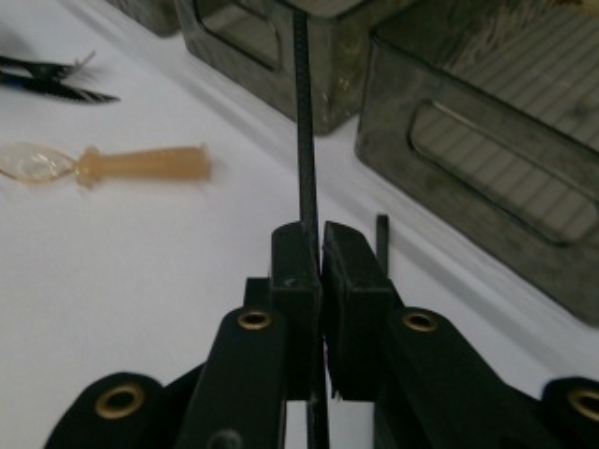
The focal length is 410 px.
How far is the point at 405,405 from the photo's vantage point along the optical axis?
0.208 ft

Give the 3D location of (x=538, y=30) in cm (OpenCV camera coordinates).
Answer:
(17.7, -14.4, 31.3)

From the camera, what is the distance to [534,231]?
0.583 ft

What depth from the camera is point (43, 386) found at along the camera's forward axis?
6.79 inches

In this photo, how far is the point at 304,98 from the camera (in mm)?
139

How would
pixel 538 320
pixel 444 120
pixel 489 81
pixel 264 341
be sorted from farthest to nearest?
pixel 489 81 → pixel 444 120 → pixel 538 320 → pixel 264 341

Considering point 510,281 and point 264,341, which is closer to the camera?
point 264,341

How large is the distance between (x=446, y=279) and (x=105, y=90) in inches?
10.35

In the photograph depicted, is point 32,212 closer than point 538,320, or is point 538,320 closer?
point 538,320

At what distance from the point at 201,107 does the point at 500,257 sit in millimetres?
204

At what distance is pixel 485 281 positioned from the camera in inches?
7.83

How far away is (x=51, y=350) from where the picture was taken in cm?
18.1

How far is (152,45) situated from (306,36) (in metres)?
0.214

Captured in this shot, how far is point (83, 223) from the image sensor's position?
223 millimetres

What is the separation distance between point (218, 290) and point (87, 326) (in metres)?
0.065

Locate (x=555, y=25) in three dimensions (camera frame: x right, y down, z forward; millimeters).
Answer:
(191, -150, 316)

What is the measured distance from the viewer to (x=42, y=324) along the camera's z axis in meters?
0.189

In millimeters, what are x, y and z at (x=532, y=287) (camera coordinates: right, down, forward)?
(109, 29, 197)

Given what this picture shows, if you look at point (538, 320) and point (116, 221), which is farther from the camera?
point (116, 221)

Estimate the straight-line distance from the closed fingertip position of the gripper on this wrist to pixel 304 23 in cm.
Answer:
9.9

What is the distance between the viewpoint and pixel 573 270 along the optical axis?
174mm

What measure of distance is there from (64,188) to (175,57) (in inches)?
5.45

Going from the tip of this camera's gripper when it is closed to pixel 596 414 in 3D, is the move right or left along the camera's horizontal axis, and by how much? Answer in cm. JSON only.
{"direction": "right", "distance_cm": 3.6}

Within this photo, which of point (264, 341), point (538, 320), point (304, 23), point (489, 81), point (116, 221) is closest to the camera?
point (264, 341)

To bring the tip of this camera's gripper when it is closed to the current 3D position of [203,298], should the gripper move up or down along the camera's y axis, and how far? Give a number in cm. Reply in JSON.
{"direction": "down", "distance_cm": 2.9}

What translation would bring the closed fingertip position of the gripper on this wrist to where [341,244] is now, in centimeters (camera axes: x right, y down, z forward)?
(0.8, -0.2, -2.4)

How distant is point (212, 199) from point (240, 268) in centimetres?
4.9
